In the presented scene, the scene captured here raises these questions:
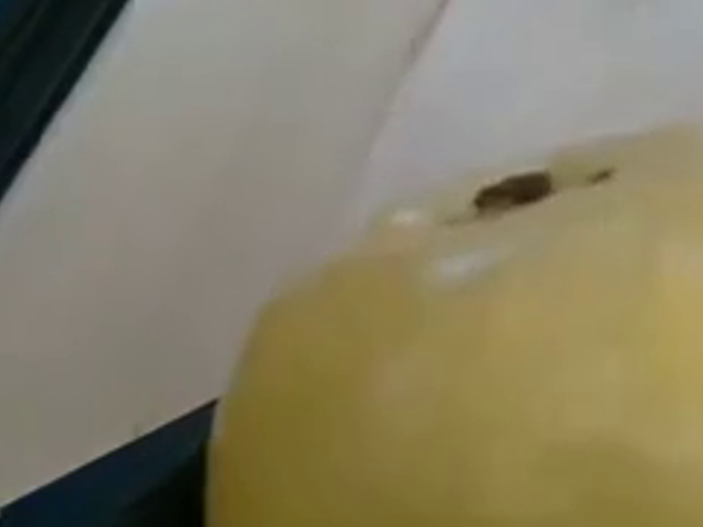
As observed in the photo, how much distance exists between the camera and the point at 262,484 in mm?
79

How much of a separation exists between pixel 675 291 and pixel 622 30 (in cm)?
9.4

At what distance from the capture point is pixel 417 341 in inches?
2.90

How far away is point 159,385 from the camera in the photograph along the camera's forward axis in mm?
149

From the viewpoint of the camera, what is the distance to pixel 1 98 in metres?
0.170

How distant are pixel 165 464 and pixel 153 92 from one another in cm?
9.3

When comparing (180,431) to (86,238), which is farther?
(86,238)

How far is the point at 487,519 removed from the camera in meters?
0.068

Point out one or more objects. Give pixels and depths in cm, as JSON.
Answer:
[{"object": "yellow pear", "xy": [584, 455], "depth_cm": 6.7}]

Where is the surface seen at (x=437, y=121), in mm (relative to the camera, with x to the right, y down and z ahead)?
(15, -23, 154)

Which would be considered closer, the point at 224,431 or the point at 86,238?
the point at 224,431

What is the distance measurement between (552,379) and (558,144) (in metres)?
0.086

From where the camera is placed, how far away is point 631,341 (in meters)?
0.069

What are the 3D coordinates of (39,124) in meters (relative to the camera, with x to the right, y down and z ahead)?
(-0.050, -0.023, 0.169)

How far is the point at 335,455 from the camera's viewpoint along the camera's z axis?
0.074 meters

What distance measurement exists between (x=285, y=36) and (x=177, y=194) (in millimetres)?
33

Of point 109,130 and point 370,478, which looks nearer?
point 370,478

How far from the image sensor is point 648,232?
0.074 m
